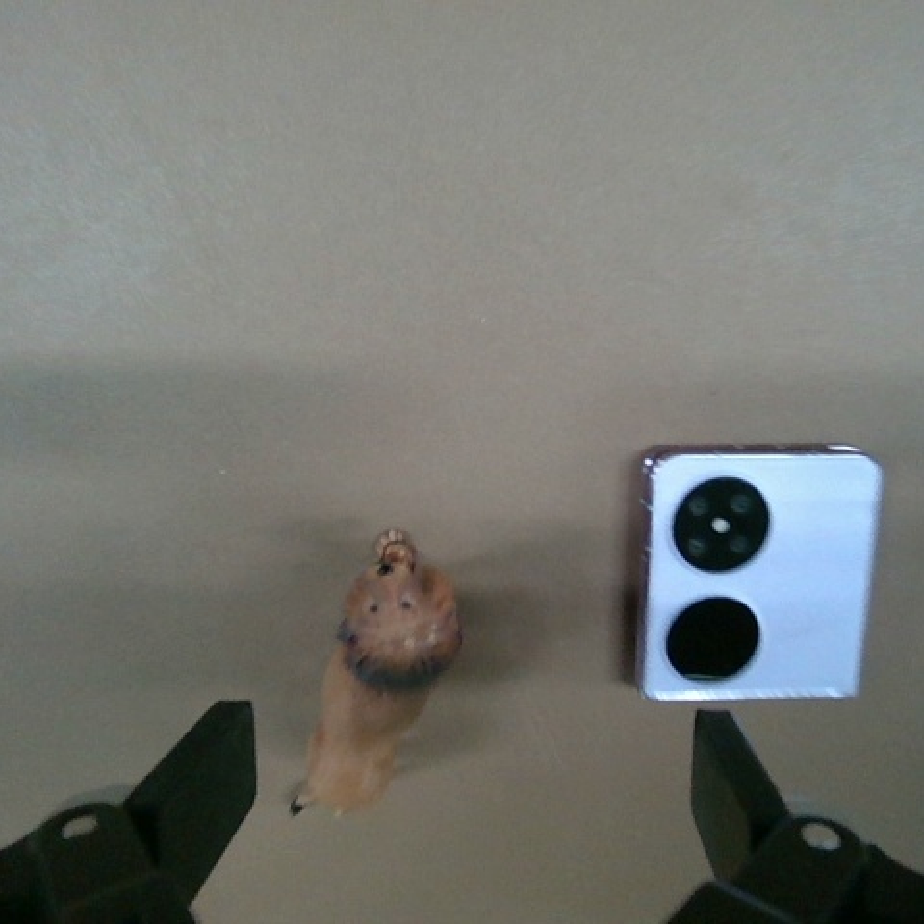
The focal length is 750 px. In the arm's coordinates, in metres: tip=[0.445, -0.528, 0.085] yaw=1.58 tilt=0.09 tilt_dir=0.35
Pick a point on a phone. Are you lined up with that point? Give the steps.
Phone: at (757, 572)
Going straight down, the gripper lands at: (483, 608)
Offset right in the picture ≈ 0.087 m
Offset up in the picture ≈ 0.016 m
Picture right, in the arm's axes = (cos(yaw), sin(yaw)) = (cos(1.58), sin(1.58)) = (-0.009, 1.000)
Picture up, in the arm's axes = (-sin(yaw), cos(yaw)) = (-1.000, -0.009)
Move = offset right × picture right + offset up × picture up = 0.087 × (-0.009, 1.000) + 0.016 × (-1.000, -0.009) = (-0.017, 0.087) m
New position = tip + move = (0.445, -0.528) + (-0.017, 0.087) = (0.428, -0.441) m
Distance to move = √((-0.017)² + 0.087²) = 0.089 m
Lined up (within 0.02 m)? 0.089 ≥ 0.02, so no
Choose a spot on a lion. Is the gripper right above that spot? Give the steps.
Lion: at (380, 674)
Going straight down, the gripper lands at: (483, 608)
Offset right in the picture ≈ -0.023 m
Offset up in the picture ≈ 0.010 m, after correcting for the viewing angle (in raw pixels, the point is below the landing spot)
Picture right, in the arm's axes = (cos(yaw), sin(yaw)) = (cos(1.58), sin(1.58)) = (-0.009, 1.000)
Picture up, in the arm's axes = (-sin(yaw), cos(yaw)) = (-1.000, -0.009)
Move = offset right × picture right + offset up × picture up = -0.023 × (-0.009, 1.000) + 0.010 × (-1.000, -0.009) = (-0.010, -0.023) m
New position = tip + move = (0.445, -0.528) + (-0.010, -0.023) = (0.435, -0.551) m
Distance to move = √((-0.010)² + (-0.023)²) = 0.025 m
Lined up (within 0.02 m)? 0.025 ≥ 0.02, so no
